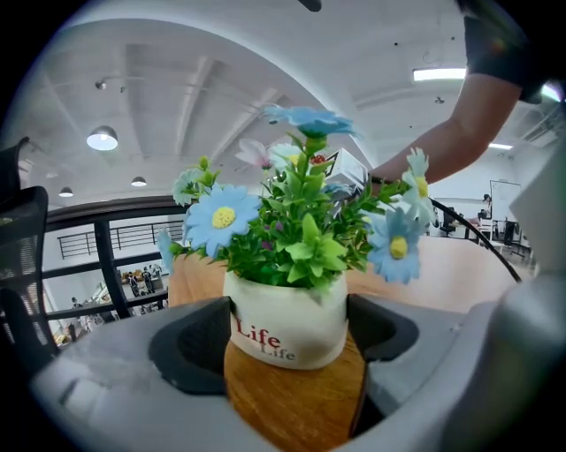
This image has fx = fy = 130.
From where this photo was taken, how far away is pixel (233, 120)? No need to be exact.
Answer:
289 centimetres
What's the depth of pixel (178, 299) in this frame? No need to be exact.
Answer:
17 centimetres
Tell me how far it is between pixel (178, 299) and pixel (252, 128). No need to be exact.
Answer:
428 centimetres
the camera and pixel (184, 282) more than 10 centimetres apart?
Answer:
yep
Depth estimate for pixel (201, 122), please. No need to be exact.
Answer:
273 centimetres
